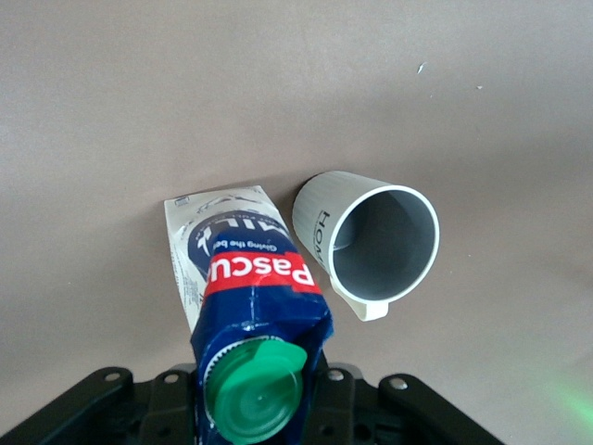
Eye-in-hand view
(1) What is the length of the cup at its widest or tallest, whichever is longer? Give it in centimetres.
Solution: 11.4 cm.
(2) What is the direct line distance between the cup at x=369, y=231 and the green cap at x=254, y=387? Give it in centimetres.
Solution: 22.8 cm.
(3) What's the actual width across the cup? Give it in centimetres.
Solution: 7.6 cm.
